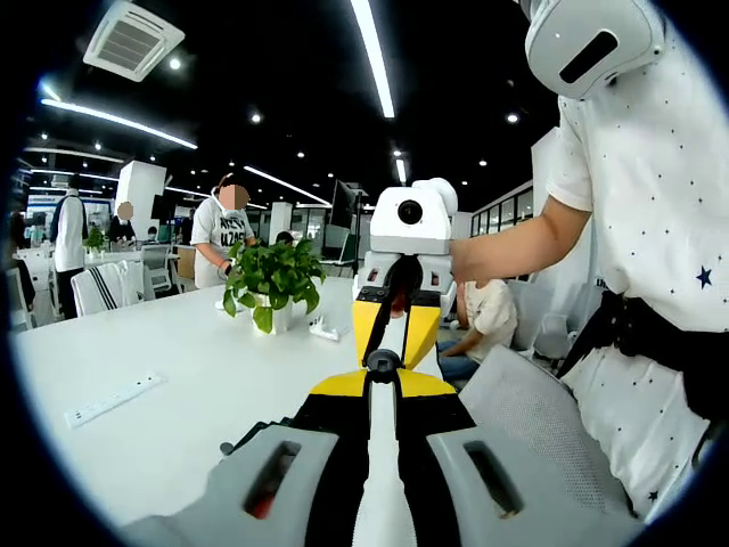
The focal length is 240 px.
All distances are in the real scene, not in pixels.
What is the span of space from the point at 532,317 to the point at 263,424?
143.8 cm

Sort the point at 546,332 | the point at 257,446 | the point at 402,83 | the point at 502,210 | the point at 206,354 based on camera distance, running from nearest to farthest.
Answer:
the point at 257,446 < the point at 206,354 < the point at 546,332 < the point at 402,83 < the point at 502,210

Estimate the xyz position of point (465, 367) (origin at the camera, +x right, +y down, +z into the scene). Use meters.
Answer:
(0.430, 0.488, 1.048)

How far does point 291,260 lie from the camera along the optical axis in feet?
2.221

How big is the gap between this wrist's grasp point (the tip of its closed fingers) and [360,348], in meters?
0.031

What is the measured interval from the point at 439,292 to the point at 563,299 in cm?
214.2

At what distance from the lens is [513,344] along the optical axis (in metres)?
1.267

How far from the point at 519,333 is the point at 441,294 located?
140.2cm

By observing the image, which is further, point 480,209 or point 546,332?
point 480,209

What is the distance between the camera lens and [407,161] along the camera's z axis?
4230 millimetres

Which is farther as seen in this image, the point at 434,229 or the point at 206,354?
the point at 206,354

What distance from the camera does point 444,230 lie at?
21.7 cm

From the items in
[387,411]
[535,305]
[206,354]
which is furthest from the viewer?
[535,305]

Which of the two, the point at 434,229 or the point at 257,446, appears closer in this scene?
the point at 257,446

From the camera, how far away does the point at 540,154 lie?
228.7cm

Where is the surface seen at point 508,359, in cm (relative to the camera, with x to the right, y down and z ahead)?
(22.1, 15.5, 34.0)

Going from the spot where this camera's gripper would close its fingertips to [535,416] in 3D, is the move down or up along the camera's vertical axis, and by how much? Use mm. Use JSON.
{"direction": "down", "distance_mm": 142}

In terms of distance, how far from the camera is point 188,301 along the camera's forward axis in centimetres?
82.0

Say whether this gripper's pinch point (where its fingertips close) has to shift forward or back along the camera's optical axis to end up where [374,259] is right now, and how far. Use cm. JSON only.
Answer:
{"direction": "forward", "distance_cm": 11.7}

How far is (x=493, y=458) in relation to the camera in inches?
1.69

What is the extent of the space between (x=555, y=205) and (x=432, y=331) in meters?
0.301

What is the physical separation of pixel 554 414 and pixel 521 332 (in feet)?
4.097

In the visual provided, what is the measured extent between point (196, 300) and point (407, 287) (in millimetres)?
1065

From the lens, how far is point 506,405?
28.5 centimetres

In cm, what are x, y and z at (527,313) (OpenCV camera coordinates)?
(90.7, 28.0, 122.7)

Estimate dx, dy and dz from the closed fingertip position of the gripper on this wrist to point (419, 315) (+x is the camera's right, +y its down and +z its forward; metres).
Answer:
(0.024, -0.027, 0.039)

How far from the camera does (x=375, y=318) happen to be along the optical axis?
15.6 centimetres
